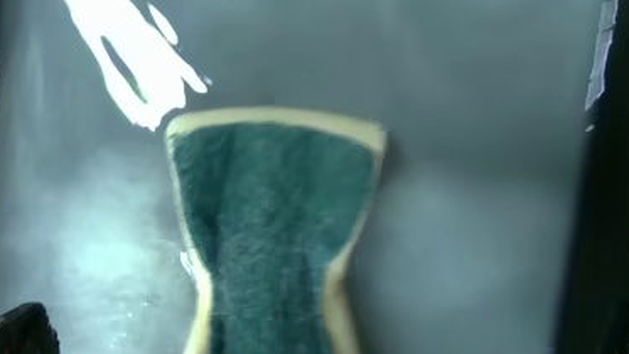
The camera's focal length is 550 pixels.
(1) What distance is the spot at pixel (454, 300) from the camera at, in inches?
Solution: about 6.2 inches
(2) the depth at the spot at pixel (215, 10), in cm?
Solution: about 14.8 centimeters
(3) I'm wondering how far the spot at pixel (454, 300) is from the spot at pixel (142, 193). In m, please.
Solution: about 0.093 meters
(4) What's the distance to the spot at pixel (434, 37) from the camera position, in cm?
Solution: about 14.7 centimeters
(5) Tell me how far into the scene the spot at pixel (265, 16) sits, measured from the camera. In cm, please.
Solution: about 14.8 centimeters
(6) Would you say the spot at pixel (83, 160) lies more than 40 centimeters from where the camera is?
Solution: no
